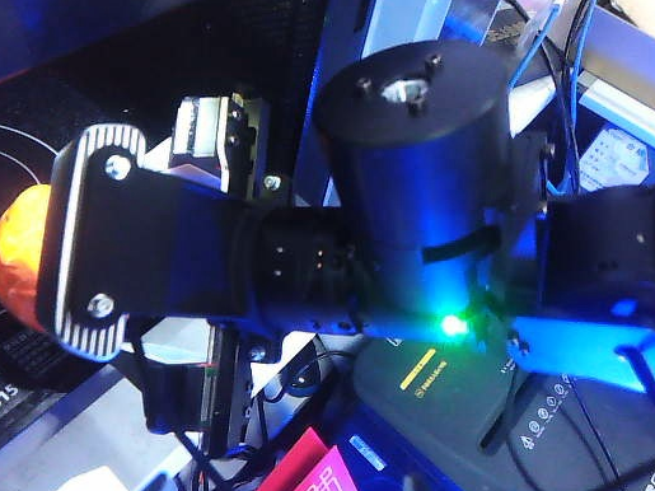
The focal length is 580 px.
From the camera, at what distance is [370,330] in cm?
23.4

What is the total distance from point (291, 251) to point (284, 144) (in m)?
0.131

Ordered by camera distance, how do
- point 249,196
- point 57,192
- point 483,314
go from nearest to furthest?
1. point 57,192
2. point 483,314
3. point 249,196

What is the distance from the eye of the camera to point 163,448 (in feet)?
1.164

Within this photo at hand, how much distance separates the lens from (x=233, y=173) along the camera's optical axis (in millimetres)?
260

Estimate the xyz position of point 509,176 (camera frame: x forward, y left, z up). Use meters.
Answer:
(0.183, -0.058, 0.022)

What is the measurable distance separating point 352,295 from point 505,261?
0.062 meters

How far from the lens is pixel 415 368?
0.687 meters

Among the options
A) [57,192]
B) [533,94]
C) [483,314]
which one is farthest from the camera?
[533,94]

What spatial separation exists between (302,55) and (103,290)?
16.6 cm

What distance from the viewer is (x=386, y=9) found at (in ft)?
0.978

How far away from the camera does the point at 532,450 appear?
2.143ft

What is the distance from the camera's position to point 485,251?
19.3 centimetres

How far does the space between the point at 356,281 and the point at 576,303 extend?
8.0 cm

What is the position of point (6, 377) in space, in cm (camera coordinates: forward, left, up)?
(29.7, 16.2, -6.7)

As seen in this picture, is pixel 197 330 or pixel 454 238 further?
pixel 197 330

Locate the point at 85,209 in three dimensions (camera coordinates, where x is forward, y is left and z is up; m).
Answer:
(0.183, 0.075, 0.011)

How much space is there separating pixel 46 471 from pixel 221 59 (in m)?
0.253

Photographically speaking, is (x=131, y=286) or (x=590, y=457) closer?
(x=131, y=286)

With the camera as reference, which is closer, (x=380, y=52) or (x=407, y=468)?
(x=380, y=52)

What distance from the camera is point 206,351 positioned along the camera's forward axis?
0.868ft

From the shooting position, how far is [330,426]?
2.359 feet
